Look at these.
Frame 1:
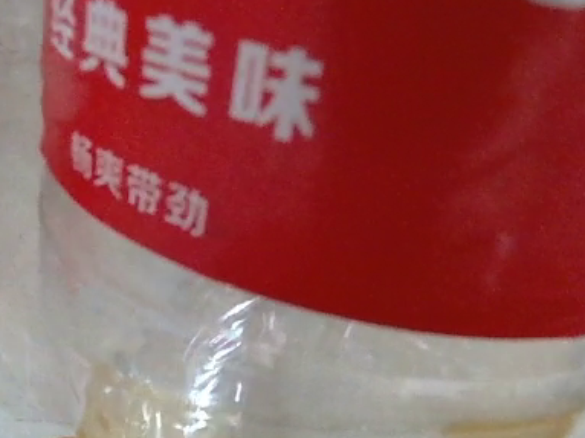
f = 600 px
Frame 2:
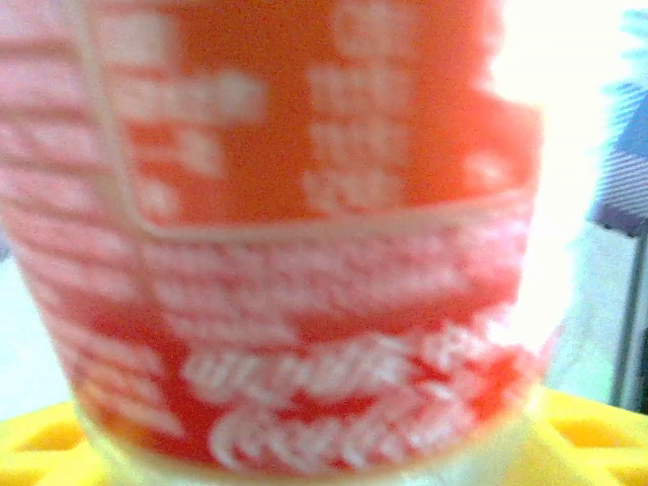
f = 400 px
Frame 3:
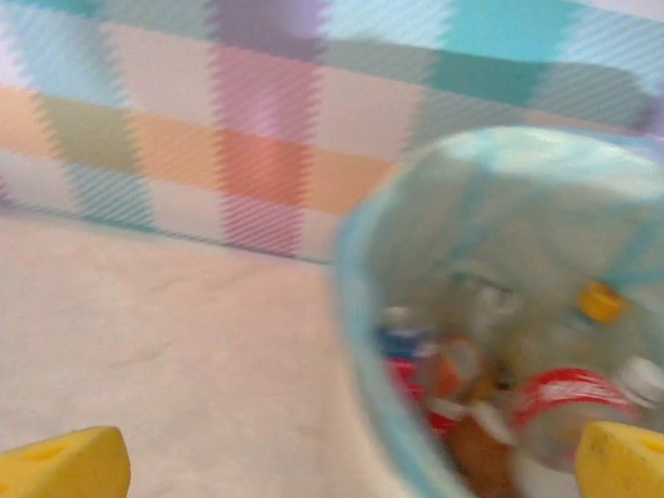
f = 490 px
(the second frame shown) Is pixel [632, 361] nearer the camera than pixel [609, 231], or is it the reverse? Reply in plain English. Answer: I'd say pixel [632, 361].
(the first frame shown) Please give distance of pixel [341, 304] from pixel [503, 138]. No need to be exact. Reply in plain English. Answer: My estimate is 0.03 m.
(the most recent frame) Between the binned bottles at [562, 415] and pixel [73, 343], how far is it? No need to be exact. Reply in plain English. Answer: Approximately 0.46 m.
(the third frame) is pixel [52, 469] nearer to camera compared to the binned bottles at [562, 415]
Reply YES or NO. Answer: YES
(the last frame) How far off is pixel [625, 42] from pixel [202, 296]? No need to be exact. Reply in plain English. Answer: ~0.45 m
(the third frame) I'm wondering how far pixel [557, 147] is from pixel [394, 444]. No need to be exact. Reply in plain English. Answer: About 0.23 m apart.
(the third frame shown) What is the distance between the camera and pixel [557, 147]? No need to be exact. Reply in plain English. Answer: Roughly 0.32 m.
